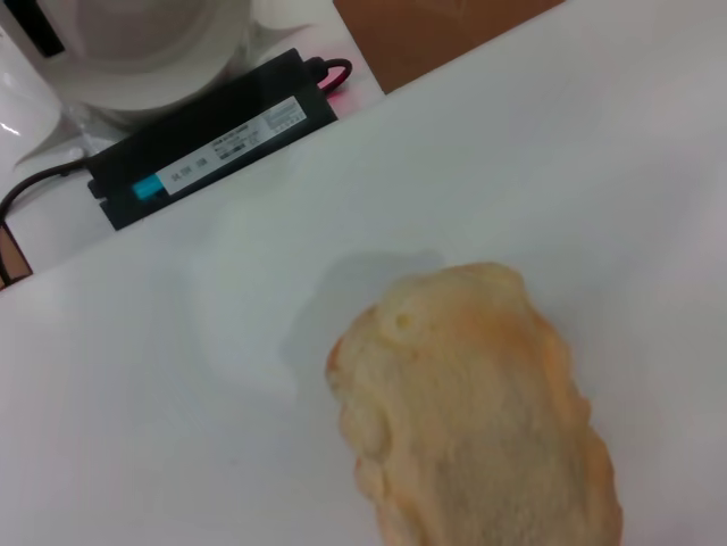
Work out whether pixel <33, 350> or the black power box seen at <210, 137> is the more distant one.
(A) the black power box seen at <210, 137>
(B) pixel <33, 350>
Answer:
A
What is the Euclidean distance between pixel <436, 109> and pixel <687, 76>?
(A) 0.7 in
(B) 3.4 in
(C) 1.6 in
Answer:
B
Pixel <30, 79> vs pixel <436, 109>: is the first one nearer the camera?
(A) Yes
(B) No
Answer:
B
Is pixel <651, 354> further away from the camera than pixel <153, 190>?
(A) Yes
(B) No
Answer:
B
